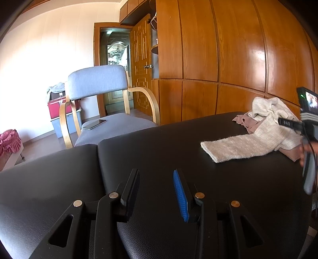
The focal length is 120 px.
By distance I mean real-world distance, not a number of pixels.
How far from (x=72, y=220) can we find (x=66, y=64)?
2.522m

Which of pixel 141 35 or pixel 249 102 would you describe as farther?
pixel 141 35

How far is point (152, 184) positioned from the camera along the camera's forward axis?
8.64 inches

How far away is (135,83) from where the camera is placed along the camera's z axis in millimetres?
2285

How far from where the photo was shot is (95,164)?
27.2 cm

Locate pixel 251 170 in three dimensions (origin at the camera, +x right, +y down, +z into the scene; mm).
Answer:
(223, 74, 220)

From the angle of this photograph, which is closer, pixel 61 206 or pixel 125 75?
pixel 61 206

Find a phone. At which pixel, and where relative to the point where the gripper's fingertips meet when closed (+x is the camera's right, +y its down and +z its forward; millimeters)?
(94, 124), offset (-402, -133, 590)

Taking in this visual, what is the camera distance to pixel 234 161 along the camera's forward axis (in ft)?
0.836

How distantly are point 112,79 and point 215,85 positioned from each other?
30.57 inches

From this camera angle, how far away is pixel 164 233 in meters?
0.134

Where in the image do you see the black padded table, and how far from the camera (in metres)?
[163,147], 0.330 metres

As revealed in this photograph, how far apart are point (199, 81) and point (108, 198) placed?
3.501 feet

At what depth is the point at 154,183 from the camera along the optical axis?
0.221 meters

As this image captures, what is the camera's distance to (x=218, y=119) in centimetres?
51.3

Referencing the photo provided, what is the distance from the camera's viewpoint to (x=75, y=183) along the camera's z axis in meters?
0.211

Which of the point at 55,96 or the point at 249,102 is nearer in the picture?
the point at 249,102

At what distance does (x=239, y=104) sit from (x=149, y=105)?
1.576m

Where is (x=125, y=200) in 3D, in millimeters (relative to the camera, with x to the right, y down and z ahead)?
(-21, 40, 72)
